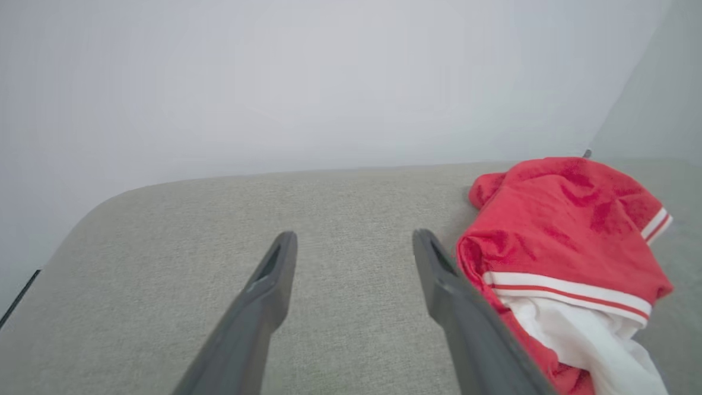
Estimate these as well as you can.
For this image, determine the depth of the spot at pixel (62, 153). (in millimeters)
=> 476 mm
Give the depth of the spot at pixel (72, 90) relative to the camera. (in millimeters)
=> 425 mm
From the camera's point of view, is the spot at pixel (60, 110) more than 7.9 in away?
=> yes
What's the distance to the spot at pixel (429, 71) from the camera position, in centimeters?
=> 51.6 cm
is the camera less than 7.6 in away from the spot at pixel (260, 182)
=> no
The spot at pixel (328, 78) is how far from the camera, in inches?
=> 19.2 in
